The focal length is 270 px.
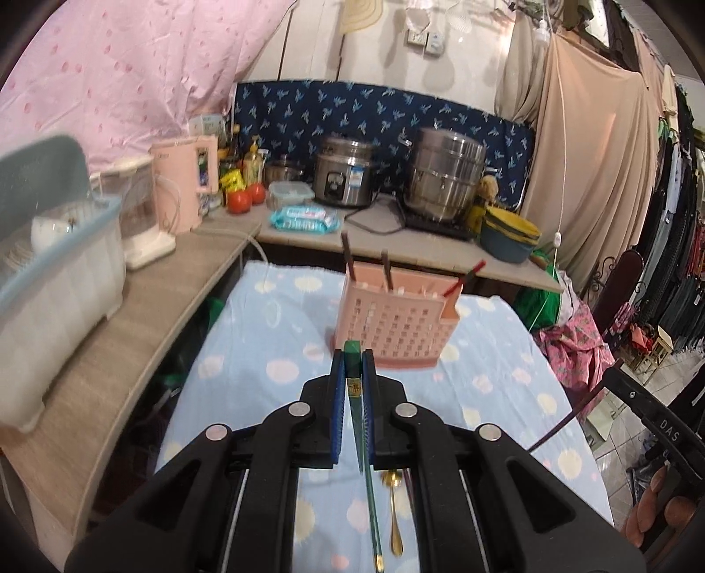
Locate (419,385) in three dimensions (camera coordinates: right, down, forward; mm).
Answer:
(105, 157, 401)

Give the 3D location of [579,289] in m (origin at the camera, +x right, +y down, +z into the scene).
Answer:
(1.226, 0.021, 1.088)

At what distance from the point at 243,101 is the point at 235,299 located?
1.051m

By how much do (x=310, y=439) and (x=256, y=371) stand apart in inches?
13.23

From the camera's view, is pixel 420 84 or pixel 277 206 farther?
pixel 420 84

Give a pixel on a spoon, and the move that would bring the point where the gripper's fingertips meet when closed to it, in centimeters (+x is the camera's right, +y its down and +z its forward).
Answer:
[393, 507], offset (4.7, 22.2, 10.4)

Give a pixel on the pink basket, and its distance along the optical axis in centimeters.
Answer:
(392,326), 38.0 centimeters

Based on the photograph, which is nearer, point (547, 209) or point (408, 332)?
point (408, 332)

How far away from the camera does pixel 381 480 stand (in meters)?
0.264

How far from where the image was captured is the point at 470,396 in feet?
1.287

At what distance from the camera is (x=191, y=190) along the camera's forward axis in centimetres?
57.0

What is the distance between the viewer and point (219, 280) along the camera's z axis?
1.745 ft

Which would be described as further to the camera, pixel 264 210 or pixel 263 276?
pixel 264 210

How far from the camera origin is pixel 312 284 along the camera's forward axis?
57.7 cm

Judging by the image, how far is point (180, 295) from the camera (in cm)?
40.8

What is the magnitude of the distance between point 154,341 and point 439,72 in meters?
1.468

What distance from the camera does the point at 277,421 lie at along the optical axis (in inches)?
2.64

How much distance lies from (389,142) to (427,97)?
282 mm

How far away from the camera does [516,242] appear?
2.595 feet

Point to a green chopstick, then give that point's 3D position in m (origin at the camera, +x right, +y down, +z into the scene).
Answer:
(353, 353), at (0.000, 0.030, 0.118)
